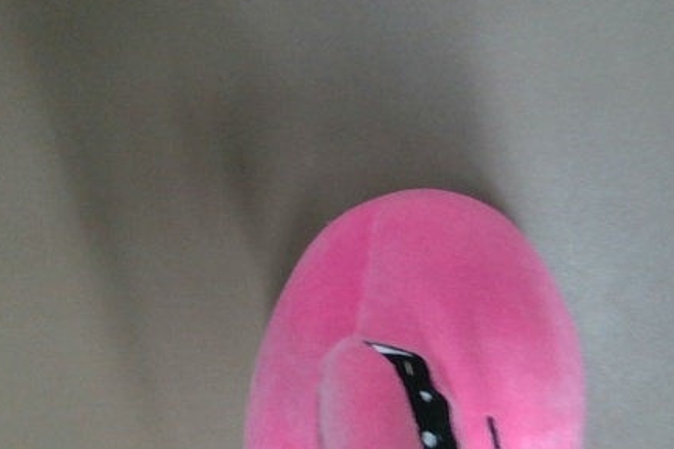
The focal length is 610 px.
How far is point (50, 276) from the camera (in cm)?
37.9
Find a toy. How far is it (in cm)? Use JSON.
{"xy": [419, 387], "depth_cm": 18.7}
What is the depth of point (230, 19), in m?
0.338
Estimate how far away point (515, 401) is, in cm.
22.6
